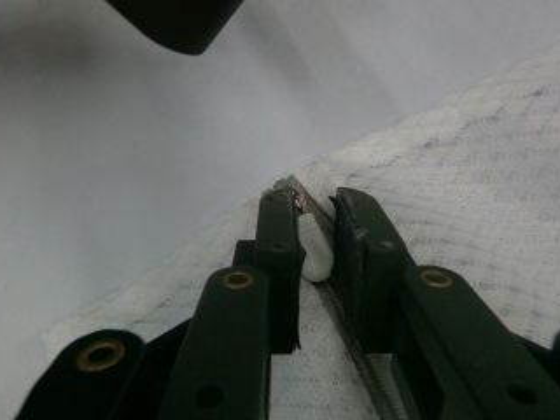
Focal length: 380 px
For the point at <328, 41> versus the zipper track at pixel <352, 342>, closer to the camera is the zipper track at pixel <352, 342>.
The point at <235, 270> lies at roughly 72 millimetres from the camera.
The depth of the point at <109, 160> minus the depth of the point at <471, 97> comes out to 24 millimetres.
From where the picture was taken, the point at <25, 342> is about 120 millimetres away.
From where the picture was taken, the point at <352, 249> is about 78 millimetres away.
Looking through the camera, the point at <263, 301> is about 63 millimetres away.
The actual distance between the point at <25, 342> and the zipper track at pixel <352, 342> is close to 103 millimetres.
